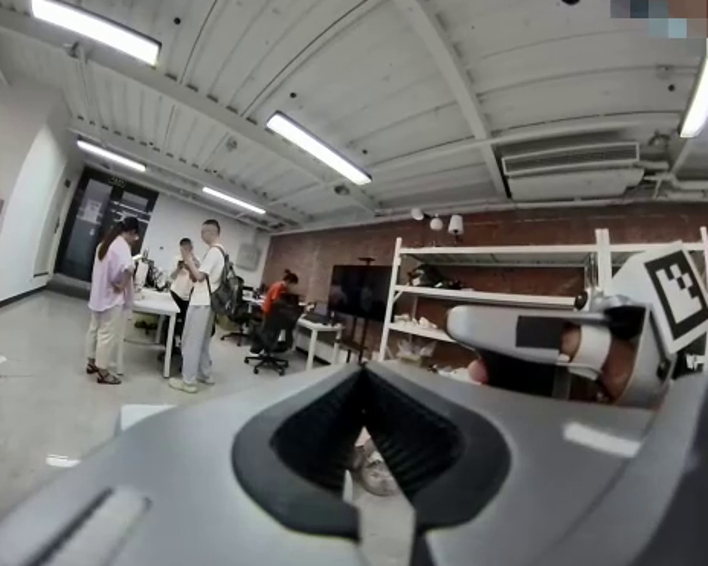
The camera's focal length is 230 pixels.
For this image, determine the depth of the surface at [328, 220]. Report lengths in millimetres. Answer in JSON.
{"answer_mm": 4565}
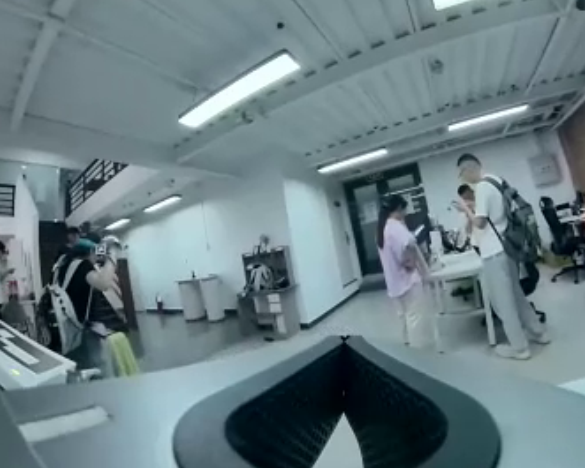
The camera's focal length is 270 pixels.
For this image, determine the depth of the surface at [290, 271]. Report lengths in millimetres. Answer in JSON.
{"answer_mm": 4042}
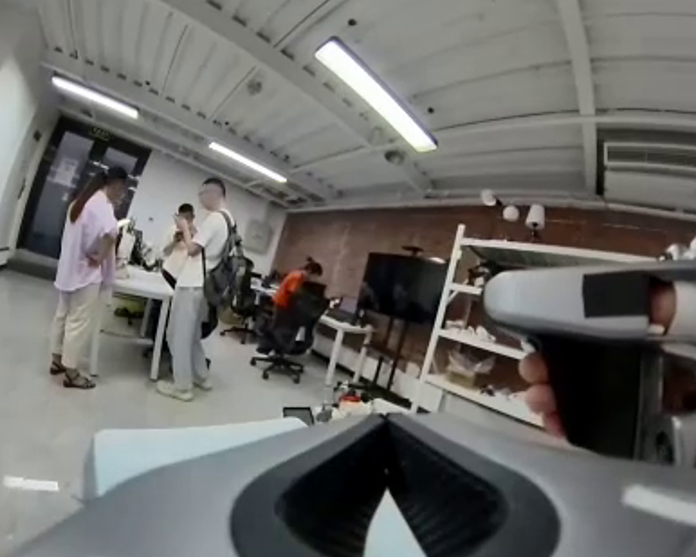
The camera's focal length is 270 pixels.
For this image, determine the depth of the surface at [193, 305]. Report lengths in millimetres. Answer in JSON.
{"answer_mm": 1869}
